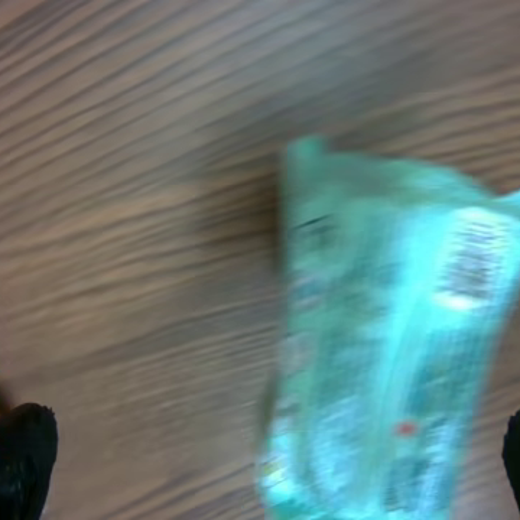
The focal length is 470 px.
Q: Want the barcode closer to the image centre? Push it from which side, right or left?
A: right
Q: If a hand at the photo's centre reaches for the barcode, does it go right or left?
A: right
